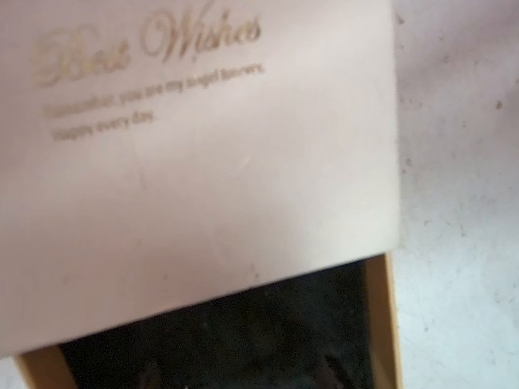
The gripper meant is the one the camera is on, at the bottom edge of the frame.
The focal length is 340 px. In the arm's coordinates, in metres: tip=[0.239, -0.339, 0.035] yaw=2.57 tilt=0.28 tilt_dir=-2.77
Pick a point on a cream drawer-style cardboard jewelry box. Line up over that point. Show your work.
Cream drawer-style cardboard jewelry box: pixel (122, 60)
Where the gripper would land: (224, 337)
Error right in the image: about -0.022 m
Error up in the image: about 0.077 m
Image right, in the arm's axes = (cos(yaw), sin(yaw)) = (cos(2.57), sin(2.57)) = (-0.841, 0.541)
Image up, in the arm's axes = (-sin(yaw), cos(yaw)) = (-0.541, -0.841)
Move = error right * image right + error up * image up = -0.022 * (-0.841, 0.541) + 0.077 * (-0.541, -0.841) = (-0.023, -0.077) m
Goal = tip + move = (0.239, -0.339) + (-0.023, -0.077) = (0.216, -0.416) m
Length of the move = sqrt((-0.023)^2 + (-0.077)^2) = 0.080 m
Lined up to begin with (within 0.02 m)? 0.080 >= 0.02, so no
